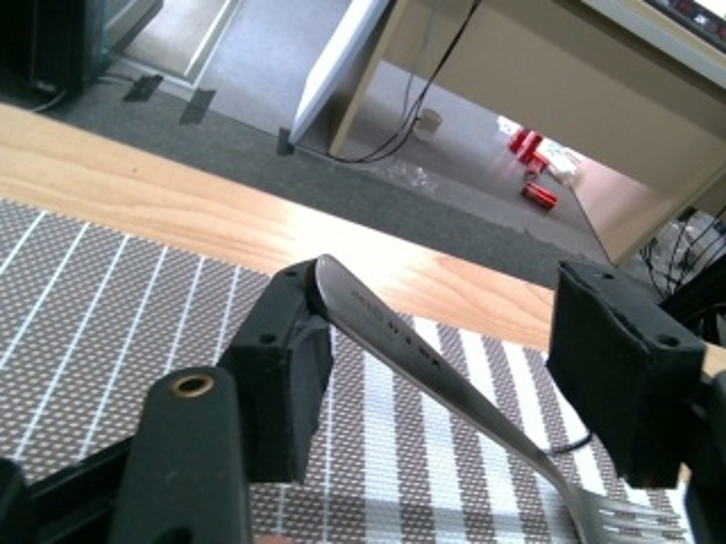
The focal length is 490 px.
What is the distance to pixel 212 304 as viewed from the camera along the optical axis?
17.0cm

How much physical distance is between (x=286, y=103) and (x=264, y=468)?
5.483 ft

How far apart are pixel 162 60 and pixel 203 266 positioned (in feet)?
5.044

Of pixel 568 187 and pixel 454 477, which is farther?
pixel 568 187

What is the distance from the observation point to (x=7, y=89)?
1.078 m

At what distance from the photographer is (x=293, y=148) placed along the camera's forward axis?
4.786 feet

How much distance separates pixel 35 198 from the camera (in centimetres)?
17.2

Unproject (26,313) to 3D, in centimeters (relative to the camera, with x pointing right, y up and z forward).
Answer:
(-9.4, -1.2, 14.4)

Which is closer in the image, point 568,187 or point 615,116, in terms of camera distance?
point 615,116

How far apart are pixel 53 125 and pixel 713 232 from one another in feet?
8.481

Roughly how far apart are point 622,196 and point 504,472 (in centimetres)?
200.8

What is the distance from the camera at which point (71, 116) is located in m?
1.162

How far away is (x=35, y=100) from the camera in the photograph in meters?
1.106

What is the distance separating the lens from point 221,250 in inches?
7.44

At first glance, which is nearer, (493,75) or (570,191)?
(493,75)

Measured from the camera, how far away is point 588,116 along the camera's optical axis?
1412 millimetres

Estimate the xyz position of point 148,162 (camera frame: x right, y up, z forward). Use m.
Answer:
(-0.087, 0.045, 0.206)
